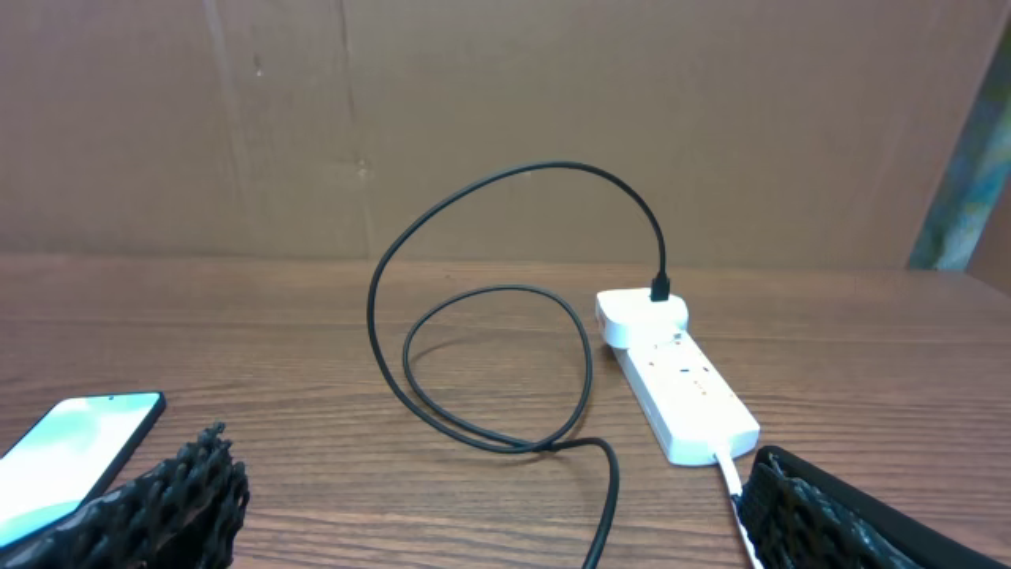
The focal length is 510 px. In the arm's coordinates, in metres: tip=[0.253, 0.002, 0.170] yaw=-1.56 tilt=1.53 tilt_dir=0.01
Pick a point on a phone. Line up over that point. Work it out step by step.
Phone: pixel (60, 465)
Going straight down, the gripper lands: below the image
Error right in the image ≈ -0.279 m
Error up in the image ≈ 0.164 m
Image right, in the arm's axes = (cos(yaw), sin(yaw)) = (cos(-1.56), sin(-1.56)) = (0.011, -1.000)
Image up, in the arm's axes = (-sin(yaw), cos(yaw)) = (1.000, 0.011)
Move = error right × image right + error up × image up = -0.279 × (0.011, -1.000) + 0.164 × (1.000, 0.011) = (0.161, 0.281) m
New position = tip + move = (0.253, 0.002) + (0.161, 0.281) = (0.414, 0.283) m
Distance to move = √(0.161² + 0.281²) = 0.324 m
Lined up before moving (within 0.02 m)? 0.324 ≥ 0.02, so no
